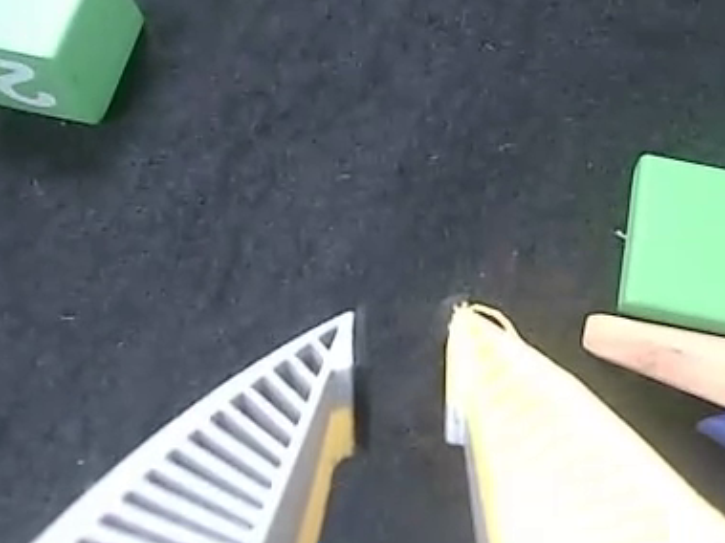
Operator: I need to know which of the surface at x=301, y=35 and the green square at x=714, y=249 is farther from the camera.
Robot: surface at x=301, y=35
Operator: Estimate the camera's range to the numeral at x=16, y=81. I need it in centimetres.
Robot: 18.3
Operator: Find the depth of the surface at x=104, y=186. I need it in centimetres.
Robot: 19.0
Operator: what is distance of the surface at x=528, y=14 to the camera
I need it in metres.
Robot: 0.197
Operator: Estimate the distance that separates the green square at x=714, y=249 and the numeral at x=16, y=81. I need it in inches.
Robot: 5.8
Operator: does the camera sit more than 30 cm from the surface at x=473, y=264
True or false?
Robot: False
